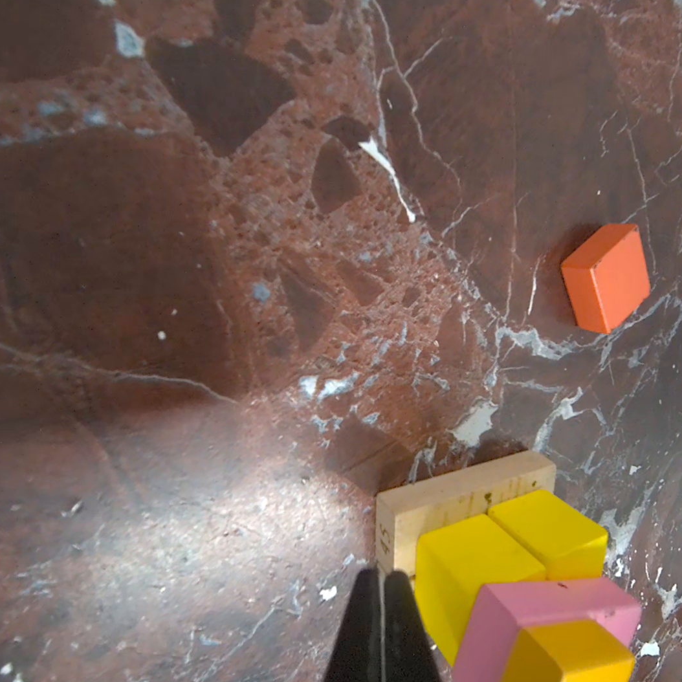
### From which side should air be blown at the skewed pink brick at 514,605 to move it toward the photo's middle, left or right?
right

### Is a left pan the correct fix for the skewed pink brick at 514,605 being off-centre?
no

